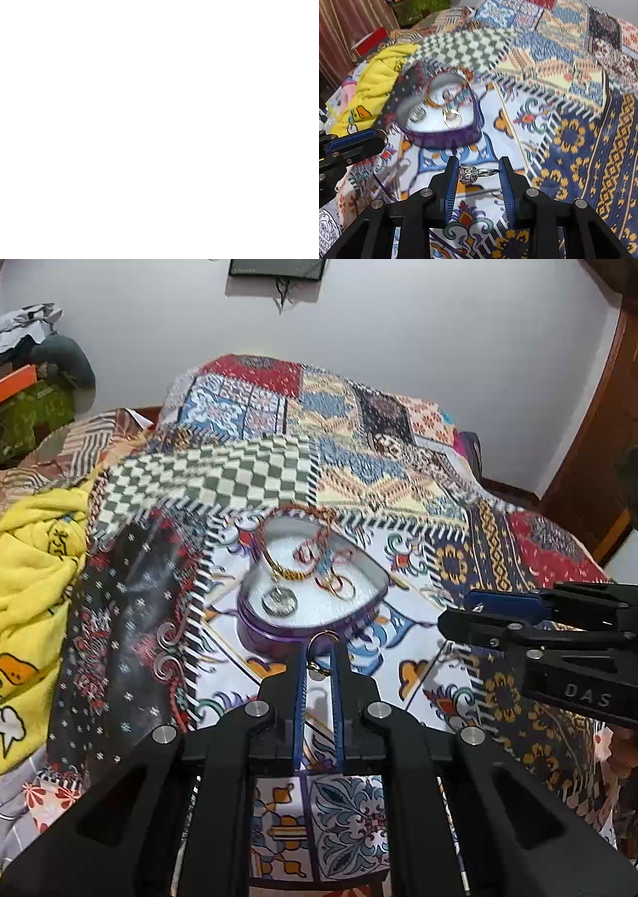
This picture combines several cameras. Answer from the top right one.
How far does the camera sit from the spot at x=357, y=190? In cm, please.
19.4 centimeters
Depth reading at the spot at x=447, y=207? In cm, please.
7.5 centimeters
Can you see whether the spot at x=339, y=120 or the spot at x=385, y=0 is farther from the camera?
the spot at x=385, y=0
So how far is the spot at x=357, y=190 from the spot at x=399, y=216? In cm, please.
20.9 centimeters
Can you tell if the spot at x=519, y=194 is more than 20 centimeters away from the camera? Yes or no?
no
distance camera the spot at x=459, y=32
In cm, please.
33.2 centimeters
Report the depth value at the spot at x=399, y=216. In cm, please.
6.4 centimeters
